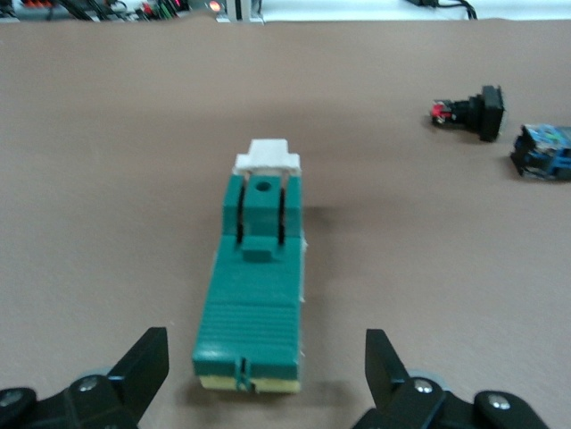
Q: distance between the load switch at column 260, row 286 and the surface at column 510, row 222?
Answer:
186 millimeters
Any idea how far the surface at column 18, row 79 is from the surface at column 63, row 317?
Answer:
385 millimeters
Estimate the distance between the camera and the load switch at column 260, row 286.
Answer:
162 millimeters
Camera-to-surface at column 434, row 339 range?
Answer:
175 millimeters
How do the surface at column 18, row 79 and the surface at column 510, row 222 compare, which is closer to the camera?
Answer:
the surface at column 510, row 222
